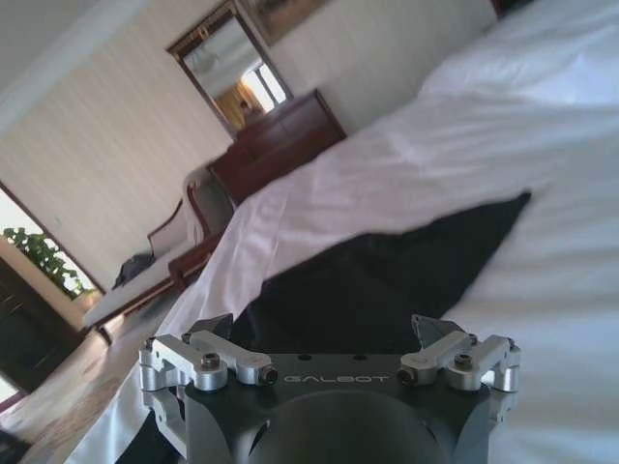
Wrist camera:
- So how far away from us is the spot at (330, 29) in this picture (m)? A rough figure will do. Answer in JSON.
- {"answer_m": 3.18}
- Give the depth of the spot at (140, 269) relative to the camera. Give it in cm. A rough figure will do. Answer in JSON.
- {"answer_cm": 376}
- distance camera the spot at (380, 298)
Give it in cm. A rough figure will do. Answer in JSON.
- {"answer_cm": 48}
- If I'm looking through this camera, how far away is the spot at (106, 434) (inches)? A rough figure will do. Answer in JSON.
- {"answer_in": 24}
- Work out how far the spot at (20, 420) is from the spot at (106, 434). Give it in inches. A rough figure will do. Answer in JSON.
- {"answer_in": 146}
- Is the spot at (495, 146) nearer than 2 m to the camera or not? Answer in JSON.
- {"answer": true}
